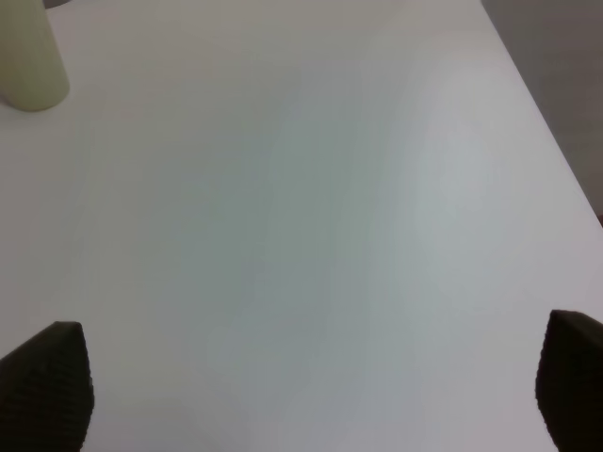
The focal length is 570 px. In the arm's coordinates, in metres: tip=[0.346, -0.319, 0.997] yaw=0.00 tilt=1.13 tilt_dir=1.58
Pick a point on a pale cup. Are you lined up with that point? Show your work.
Pale cup: pixel (30, 56)
Where the gripper would land, going straight down: below the image
Gap right in the image ≈ -0.214 m
Gap up in the image ≈ 0.362 m
Image right, in the arm's axes = (cos(yaw), sin(yaw)) = (cos(0.00), sin(0.00)) = (1.000, 0.000)
Image up, in the arm's axes = (-sin(yaw), cos(yaw)) = (0.000, 1.000)
Move = gap right · image right + gap up · image up = -0.214 · (1.000, 0.000) + 0.362 · (0.000, 1.000) = (-0.214, 0.362) m
Target = tip + move = (0.346, -0.319) + (-0.214, 0.362) = (0.132, 0.043) m
Distance to move = √((-0.214)² + 0.362²) = 0.421 m
Lined up (within 0.02 m)? 0.421 ≥ 0.02, so no
